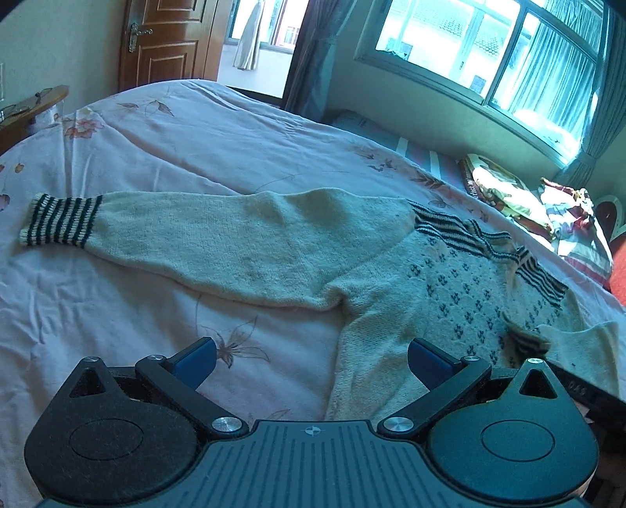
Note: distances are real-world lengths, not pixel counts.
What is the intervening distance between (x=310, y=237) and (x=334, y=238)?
0.023 m

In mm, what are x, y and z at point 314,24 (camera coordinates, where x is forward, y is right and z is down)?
(1278, 4, -1457)

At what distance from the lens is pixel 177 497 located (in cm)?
3.7

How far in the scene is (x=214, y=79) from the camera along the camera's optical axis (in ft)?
6.298

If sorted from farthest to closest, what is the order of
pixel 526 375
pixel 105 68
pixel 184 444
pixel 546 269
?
pixel 105 68 > pixel 546 269 > pixel 526 375 > pixel 184 444

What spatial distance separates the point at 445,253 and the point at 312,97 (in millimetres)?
1637

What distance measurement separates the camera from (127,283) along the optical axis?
0.184 meters

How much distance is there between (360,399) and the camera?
6.67 inches

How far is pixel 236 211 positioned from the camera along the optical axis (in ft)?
0.878

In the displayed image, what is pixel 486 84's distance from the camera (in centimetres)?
135.5

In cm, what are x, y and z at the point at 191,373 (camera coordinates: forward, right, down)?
(11.1, -5.2, 4.4)

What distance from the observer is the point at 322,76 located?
1489 mm

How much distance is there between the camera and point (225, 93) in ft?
1.618

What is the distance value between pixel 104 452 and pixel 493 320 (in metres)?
0.313

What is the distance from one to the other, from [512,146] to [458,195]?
158.8 centimetres

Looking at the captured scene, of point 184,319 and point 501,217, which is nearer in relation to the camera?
point 184,319

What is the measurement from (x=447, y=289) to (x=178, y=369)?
0.813 ft

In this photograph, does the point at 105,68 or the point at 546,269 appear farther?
the point at 105,68

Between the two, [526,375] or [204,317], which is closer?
[526,375]

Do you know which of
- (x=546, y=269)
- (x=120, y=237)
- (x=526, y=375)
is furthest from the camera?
(x=546, y=269)

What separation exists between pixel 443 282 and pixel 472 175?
1351mm

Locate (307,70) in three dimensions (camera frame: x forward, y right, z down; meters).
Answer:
(1.462, -0.040, -1.196)

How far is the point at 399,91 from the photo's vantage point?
149.8cm
